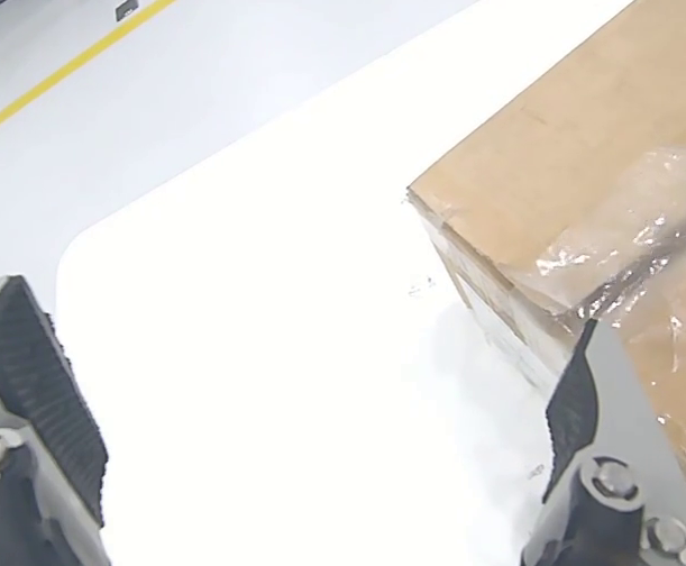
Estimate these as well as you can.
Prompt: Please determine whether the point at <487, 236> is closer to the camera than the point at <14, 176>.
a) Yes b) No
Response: a

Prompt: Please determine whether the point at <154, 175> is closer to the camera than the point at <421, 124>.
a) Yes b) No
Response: b

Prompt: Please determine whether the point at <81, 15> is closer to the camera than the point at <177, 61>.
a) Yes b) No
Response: b

